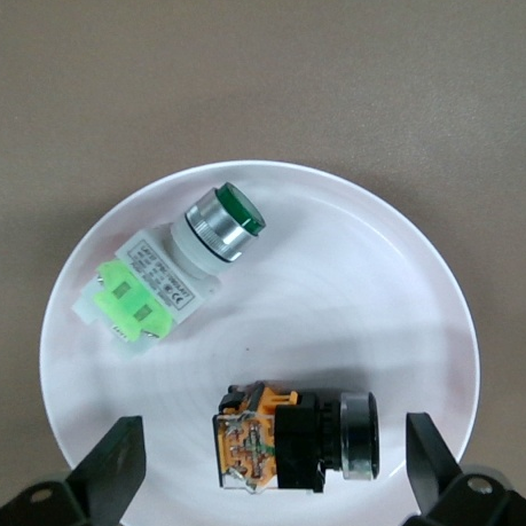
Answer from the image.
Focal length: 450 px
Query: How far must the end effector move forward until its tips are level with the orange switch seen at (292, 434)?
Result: 13 millimetres
